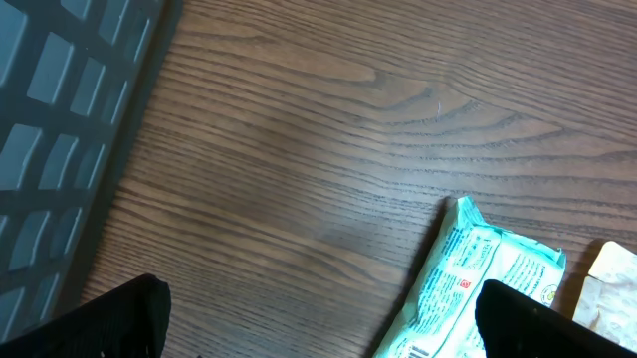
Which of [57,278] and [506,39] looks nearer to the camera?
[57,278]

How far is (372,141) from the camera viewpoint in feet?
0.711

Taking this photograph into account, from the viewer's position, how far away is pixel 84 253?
0.191m

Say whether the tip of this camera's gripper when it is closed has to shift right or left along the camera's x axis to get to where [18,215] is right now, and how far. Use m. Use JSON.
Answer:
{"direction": "left", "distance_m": 0.122}

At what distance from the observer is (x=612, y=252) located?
0.201 metres

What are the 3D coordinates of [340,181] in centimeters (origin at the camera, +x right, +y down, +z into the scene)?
(1.4, 0.1, 21.5)

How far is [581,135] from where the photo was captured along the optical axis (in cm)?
21.5

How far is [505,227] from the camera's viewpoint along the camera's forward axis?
212 millimetres

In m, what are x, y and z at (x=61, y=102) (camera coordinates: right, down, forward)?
(-0.109, -0.033, 0.134)

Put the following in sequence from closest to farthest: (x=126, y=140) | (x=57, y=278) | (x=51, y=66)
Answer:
(x=51, y=66) < (x=57, y=278) < (x=126, y=140)

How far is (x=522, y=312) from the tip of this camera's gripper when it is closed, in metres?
0.053

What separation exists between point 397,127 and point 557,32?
130 mm

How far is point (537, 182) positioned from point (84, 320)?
0.804ft

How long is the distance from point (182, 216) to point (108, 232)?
5.1 cm

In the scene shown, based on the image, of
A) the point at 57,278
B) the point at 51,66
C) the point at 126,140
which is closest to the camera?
the point at 51,66

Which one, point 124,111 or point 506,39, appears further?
point 506,39

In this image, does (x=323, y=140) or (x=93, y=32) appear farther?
(x=323, y=140)

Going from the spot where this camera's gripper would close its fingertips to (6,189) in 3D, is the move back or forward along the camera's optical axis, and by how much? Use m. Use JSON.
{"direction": "forward", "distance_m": 0.026}

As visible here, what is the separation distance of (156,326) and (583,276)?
249 millimetres

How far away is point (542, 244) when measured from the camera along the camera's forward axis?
191mm

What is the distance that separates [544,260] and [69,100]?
25.2 centimetres

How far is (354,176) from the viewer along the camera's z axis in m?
0.215

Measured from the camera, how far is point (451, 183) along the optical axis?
214 millimetres

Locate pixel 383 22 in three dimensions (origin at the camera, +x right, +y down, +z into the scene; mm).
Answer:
(44, -109, 222)

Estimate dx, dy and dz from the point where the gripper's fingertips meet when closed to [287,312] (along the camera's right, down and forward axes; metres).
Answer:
(-0.020, 0.053, 0.116)

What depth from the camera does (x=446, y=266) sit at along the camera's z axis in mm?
187
